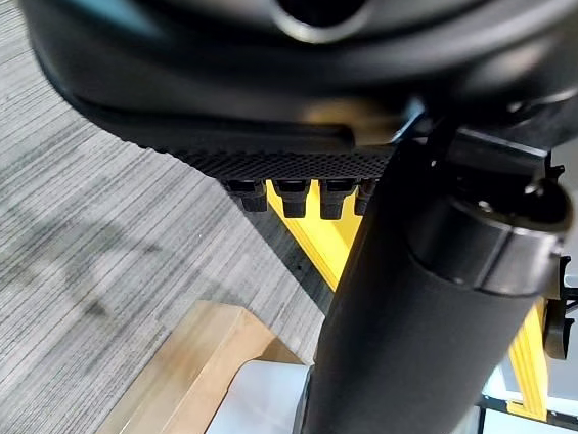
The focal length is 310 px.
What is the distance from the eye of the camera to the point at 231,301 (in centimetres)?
82.6

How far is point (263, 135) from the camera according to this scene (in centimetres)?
6.2

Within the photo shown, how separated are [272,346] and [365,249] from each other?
681 millimetres

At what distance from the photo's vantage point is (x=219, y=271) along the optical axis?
2.666 feet

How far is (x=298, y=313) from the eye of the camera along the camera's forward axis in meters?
0.988

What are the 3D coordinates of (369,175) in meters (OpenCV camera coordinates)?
(0.025, -0.013, 0.096)

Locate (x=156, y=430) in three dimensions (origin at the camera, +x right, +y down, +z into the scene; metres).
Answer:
(-0.226, 0.365, 0.528)

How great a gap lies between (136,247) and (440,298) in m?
0.723

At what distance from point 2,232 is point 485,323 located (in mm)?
702

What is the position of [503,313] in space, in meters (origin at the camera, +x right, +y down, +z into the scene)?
(0.044, 0.020, 0.059)

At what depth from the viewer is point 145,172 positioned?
28.53 inches

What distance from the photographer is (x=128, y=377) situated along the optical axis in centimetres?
64.0

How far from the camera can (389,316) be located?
0.218 ft

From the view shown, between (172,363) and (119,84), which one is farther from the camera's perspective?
(172,363)

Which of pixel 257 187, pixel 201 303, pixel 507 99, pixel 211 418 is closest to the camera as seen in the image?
pixel 507 99

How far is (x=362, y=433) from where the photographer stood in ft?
0.264

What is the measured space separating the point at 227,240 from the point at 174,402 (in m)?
0.396

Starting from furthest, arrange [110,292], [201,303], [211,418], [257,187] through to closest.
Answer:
[201,303], [110,292], [211,418], [257,187]

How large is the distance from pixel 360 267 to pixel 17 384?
696 mm

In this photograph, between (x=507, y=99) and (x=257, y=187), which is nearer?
(x=507, y=99)

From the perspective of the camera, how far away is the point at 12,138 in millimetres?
578

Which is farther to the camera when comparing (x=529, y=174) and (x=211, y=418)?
(x=211, y=418)

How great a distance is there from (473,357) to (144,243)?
0.727m
